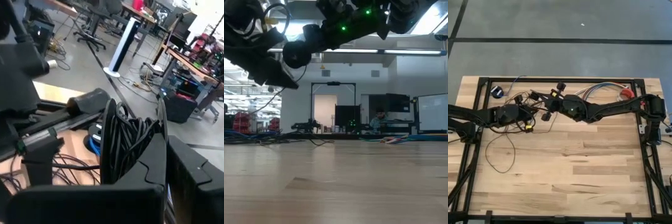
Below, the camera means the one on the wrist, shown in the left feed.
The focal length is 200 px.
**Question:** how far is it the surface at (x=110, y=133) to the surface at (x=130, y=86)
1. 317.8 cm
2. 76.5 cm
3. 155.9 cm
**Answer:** 1.

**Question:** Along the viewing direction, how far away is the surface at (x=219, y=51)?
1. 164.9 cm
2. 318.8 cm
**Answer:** 2.

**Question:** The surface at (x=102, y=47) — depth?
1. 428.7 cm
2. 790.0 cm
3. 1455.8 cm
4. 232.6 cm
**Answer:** 1.

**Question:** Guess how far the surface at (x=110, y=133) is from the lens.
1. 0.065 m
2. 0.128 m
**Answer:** 2.

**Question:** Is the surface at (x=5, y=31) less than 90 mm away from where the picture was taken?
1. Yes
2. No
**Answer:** 2.

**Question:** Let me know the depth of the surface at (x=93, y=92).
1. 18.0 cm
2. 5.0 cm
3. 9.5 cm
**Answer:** 1.

